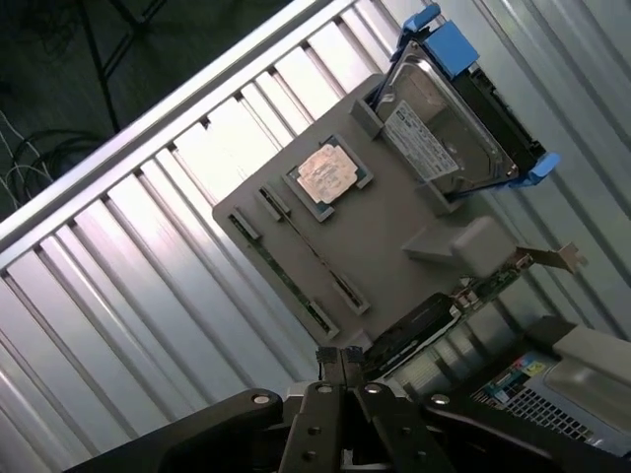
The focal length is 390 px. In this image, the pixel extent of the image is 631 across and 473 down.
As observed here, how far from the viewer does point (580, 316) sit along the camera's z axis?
38.2 cm

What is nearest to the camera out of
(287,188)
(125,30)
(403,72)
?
(403,72)

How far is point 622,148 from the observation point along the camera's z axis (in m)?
0.378

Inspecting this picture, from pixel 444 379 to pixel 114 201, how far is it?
36.0 centimetres

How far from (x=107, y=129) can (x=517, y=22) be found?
45.98 inches

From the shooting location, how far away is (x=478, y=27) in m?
0.372

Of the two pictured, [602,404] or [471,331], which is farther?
[471,331]

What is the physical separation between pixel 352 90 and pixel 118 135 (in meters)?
0.224

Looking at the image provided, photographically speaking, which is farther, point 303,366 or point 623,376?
point 303,366

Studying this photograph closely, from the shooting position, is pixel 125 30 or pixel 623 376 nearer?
pixel 623 376

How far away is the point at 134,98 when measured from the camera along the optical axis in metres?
1.179

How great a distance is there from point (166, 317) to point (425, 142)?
10.97 inches

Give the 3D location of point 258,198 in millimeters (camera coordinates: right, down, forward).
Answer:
(-49, -37, 340)

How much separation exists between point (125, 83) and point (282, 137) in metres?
1.050

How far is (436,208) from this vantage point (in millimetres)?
351

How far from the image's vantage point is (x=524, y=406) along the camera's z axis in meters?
0.306

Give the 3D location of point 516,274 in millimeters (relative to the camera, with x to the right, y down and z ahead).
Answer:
(152, 25, 291)

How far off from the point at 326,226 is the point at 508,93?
0.721 ft

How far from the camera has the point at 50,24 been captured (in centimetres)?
117.6

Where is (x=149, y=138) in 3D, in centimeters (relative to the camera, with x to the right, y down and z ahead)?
(-15.6, -9.8, 36.6)

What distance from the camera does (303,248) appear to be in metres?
0.360

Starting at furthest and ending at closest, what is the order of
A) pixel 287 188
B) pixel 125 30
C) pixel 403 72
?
pixel 125 30
pixel 287 188
pixel 403 72

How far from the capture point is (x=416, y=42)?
0.709ft
